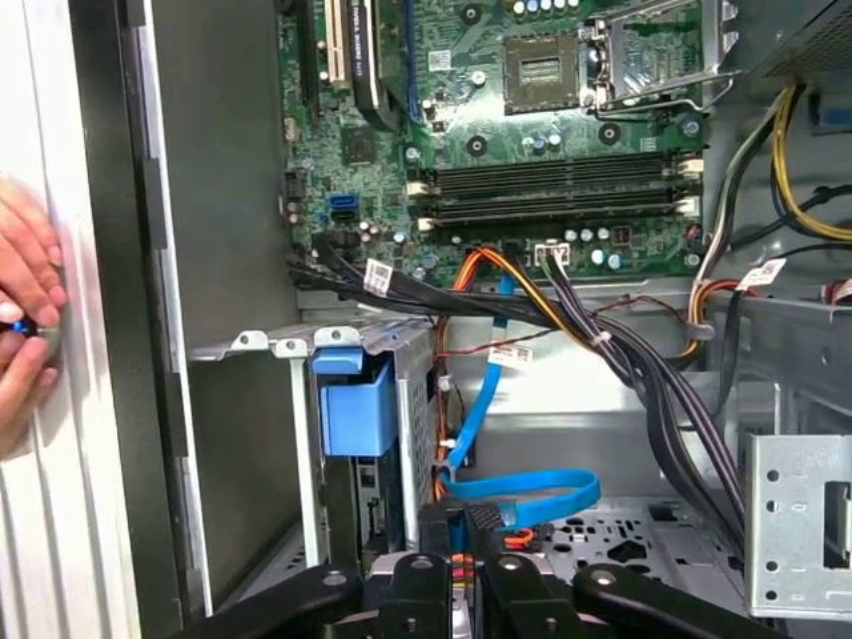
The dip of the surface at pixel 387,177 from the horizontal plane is 2°.
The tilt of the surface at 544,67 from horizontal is 2°.
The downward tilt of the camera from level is 79°.
